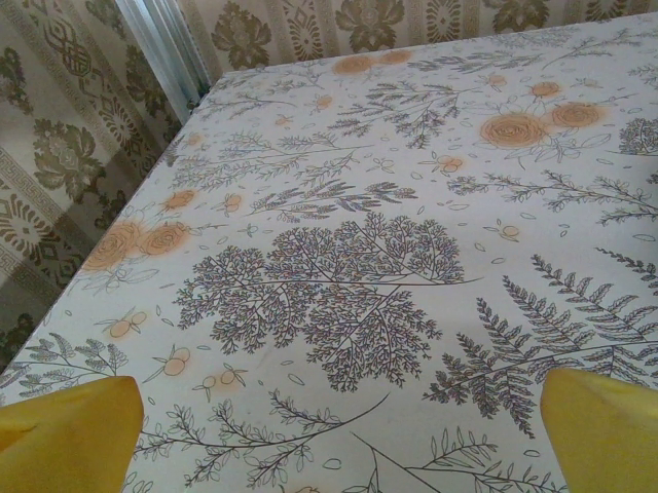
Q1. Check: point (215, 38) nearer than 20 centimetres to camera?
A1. No.

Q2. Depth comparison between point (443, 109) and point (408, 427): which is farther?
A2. Point (443, 109).

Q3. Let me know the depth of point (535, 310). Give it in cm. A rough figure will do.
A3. 18 centimetres.

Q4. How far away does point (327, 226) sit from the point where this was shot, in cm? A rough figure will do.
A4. 24 centimetres.

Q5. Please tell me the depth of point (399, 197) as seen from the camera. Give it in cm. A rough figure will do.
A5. 24 centimetres.

